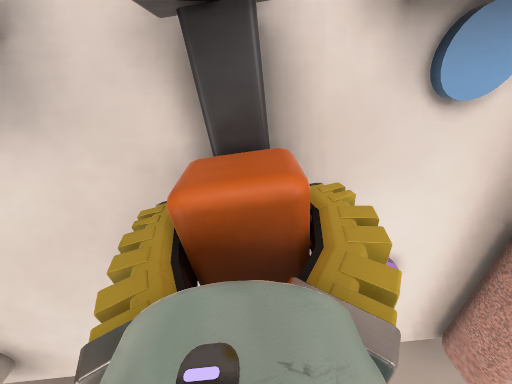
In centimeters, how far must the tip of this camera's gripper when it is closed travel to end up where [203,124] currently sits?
7.4

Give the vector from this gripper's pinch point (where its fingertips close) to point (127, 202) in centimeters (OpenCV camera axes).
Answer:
(-10.2, -0.8, 5.0)

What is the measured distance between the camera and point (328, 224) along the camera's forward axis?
8.1cm

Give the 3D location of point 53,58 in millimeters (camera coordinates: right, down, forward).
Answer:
(-118, -78, 116)

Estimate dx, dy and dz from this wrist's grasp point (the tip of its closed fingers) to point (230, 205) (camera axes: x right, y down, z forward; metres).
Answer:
(-0.003, -0.012, -0.048)

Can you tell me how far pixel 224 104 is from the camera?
0.337 ft

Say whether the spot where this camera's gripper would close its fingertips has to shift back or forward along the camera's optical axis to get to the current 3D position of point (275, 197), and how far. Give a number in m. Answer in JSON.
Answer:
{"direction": "back", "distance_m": 0.049}

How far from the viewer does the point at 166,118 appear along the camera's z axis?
0.135 meters

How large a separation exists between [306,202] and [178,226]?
0.048 m

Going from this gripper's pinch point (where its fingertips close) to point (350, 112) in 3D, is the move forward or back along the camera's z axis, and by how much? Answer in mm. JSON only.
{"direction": "forward", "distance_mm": 21}

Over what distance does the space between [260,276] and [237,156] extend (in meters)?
0.055

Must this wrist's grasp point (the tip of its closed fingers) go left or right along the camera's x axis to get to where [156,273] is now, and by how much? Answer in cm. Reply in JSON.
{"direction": "left", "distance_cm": 2.9}

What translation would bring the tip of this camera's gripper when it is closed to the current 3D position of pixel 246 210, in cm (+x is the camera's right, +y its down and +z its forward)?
(0.3, -1.0, -4.7)

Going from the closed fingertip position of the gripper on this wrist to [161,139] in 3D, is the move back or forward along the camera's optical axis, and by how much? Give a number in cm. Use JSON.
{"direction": "forward", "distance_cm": 2.5}

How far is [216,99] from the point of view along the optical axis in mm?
101

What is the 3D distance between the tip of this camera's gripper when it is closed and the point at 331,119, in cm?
9.3

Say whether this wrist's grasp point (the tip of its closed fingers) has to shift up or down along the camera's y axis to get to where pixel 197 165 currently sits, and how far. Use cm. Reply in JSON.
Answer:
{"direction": "up", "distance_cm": 2.9}

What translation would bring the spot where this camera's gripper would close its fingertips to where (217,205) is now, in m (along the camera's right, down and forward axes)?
(-0.008, -0.012, -0.048)

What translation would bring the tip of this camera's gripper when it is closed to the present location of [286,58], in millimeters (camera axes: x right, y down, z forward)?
(24, -98, 4)

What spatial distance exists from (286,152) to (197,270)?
65 mm
